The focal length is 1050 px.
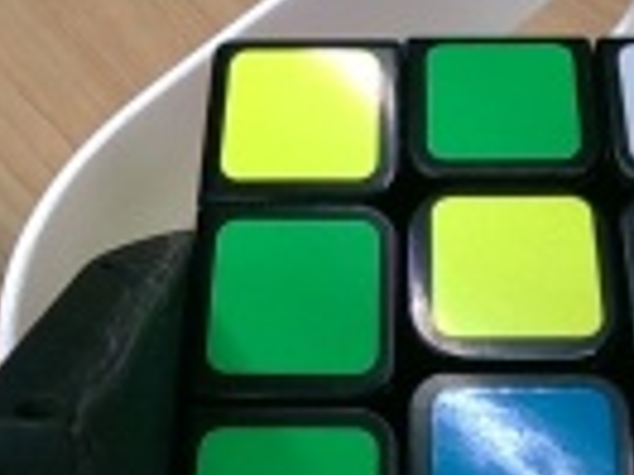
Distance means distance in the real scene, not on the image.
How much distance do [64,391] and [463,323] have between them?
0.035m

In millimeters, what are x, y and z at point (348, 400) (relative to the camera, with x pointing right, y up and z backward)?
(3, -14, -88)

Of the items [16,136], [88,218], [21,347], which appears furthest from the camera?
[16,136]

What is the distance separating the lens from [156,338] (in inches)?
3.33

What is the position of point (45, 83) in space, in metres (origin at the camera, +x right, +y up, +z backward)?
(-0.084, 0.048, -0.338)

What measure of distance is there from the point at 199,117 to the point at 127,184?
1.2cm

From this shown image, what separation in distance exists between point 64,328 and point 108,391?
0.41 inches

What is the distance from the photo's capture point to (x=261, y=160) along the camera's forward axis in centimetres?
10.0

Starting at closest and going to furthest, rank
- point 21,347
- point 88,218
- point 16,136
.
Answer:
point 21,347 → point 88,218 → point 16,136

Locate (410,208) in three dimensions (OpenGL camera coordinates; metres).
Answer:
(0.009, 0.003, -0.099)

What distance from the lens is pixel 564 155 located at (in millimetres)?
97

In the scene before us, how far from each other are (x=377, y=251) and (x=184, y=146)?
0.040 meters

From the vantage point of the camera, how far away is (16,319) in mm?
109

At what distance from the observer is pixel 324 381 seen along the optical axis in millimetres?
89

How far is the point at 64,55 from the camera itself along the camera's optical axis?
1.123 feet

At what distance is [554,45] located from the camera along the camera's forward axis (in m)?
0.105

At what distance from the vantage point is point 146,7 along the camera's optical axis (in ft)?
1.135

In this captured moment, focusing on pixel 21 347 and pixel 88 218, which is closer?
pixel 21 347

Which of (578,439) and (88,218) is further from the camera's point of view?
(88,218)

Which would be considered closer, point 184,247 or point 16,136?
point 184,247

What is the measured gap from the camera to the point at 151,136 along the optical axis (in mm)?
130
